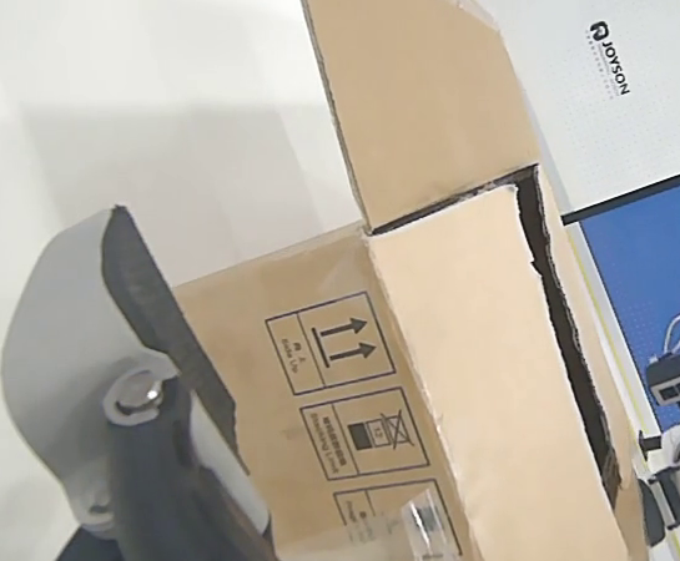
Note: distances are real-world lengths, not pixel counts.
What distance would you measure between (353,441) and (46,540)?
4.98 inches

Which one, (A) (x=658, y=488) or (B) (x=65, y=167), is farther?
(A) (x=658, y=488)

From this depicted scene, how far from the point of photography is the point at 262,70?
0.46 metres

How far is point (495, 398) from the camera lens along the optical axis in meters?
0.26

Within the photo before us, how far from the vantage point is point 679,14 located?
2395 mm

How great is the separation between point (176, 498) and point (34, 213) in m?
0.26

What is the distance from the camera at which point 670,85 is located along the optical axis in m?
2.51

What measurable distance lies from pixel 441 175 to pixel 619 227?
2985mm

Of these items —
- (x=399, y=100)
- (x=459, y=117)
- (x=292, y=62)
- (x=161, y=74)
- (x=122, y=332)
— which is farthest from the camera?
(x=292, y=62)

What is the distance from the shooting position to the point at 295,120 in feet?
1.57

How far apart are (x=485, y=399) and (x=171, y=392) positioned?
187 mm

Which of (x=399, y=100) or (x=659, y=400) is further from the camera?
(x=659, y=400)

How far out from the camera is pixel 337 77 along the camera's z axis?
0.680 ft

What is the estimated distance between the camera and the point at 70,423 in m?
0.10

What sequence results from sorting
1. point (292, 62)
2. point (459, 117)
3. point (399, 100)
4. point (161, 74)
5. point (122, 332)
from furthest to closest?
point (292, 62), point (161, 74), point (459, 117), point (399, 100), point (122, 332)

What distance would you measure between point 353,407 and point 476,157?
0.14 meters

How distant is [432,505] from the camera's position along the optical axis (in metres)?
0.23

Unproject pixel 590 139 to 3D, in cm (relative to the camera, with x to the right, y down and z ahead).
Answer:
(124.7, -71.1, 280.0)

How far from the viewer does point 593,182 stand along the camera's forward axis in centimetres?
287.0

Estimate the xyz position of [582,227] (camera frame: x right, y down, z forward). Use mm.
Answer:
(1270, -273, 2998)

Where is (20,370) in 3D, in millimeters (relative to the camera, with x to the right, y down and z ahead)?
(-45, 13, 98)

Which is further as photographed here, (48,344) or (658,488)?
(658,488)

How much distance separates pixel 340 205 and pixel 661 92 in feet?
8.79
